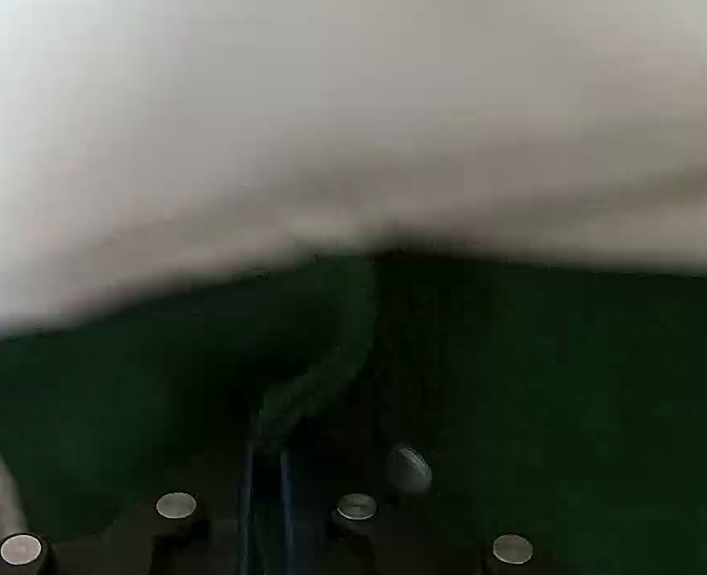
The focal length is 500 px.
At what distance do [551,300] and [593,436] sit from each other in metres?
0.045

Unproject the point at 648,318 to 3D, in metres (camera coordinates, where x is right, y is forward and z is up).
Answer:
(0.098, 0.143, -0.010)

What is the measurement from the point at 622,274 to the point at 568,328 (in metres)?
0.028

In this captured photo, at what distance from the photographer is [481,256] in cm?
15.2

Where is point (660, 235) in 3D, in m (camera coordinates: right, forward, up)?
(0.103, 0.143, 0.016)

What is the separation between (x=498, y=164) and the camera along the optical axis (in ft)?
0.471

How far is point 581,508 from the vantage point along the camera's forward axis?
0.130 m

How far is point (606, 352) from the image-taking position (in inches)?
5.61

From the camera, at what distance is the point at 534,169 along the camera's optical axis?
0.468ft

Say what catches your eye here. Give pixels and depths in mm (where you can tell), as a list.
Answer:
- green jacket (595, 401): 139 mm
- white sleeve (310, 10)

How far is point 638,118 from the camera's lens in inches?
5.24

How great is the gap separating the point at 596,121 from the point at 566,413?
8.8cm

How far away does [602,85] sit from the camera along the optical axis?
13.2cm

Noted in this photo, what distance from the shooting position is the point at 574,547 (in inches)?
4.98

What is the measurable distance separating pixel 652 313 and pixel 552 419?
0.050 metres
